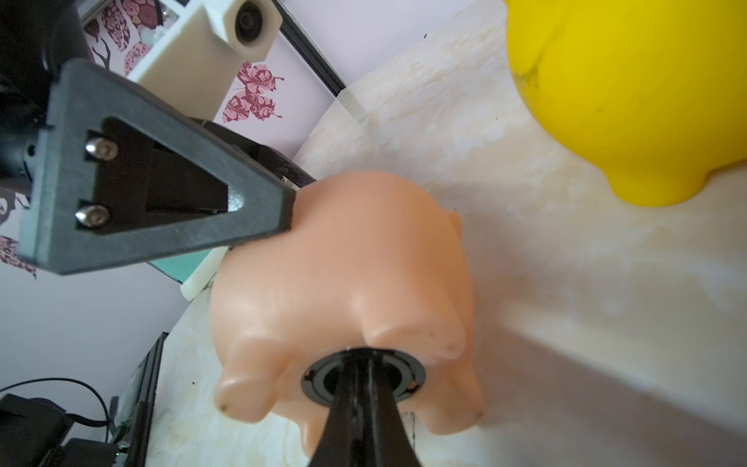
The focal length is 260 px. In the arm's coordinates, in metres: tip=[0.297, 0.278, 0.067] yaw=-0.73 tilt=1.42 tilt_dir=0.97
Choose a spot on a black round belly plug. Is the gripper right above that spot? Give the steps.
Black round belly plug: pixel (412, 376)
Spot straight below the gripper: (365, 374)
Offset right in the picture ≈ 0.016 m
Offset up in the picture ≈ -0.003 m
Picture right, in the arm's axes = (cos(yaw), sin(yaw)) = (cos(-0.73), sin(-0.73)) = (0.745, -0.667)
Picture up, in the arm's axes = (-sin(yaw), cos(yaw)) = (0.667, 0.745)
Move = offset right × picture right + offset up × picture up = 0.016 × (0.745, -0.667) + (-0.003) × (0.667, 0.745) = (0.010, -0.013) m
Target = tip + move = (0.297, 0.278) + (0.010, -0.013) = (0.307, 0.265) m
Distance to move = √(0.010² + (-0.013)²) = 0.016 m
Lined up (within 0.02 m)? 0.016 < 0.02, so yes
